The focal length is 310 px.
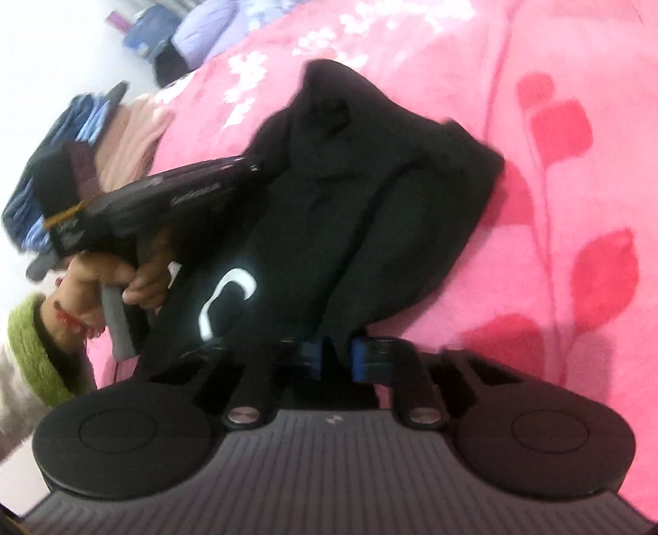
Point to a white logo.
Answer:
(244, 279)

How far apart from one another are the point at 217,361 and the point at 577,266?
153 mm

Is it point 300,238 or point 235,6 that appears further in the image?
point 235,6

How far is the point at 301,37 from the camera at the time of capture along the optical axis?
12.30 inches

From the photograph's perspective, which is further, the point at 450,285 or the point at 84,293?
the point at 84,293

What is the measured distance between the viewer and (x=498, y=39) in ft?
0.550

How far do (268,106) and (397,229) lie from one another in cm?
23.0

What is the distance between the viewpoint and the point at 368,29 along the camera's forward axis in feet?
0.825

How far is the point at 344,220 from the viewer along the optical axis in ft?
0.528

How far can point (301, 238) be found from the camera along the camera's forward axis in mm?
174

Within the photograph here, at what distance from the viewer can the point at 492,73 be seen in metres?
0.163

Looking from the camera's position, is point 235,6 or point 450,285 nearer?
point 450,285

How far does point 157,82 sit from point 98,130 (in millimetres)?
650

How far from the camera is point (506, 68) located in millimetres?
158

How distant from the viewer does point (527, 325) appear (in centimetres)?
11.7

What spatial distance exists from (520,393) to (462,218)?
0.089 meters

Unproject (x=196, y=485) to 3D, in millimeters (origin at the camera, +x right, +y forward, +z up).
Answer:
(-23, 36, -37)

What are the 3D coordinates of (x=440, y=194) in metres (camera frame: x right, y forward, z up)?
(0.048, 0.132, 0.029)
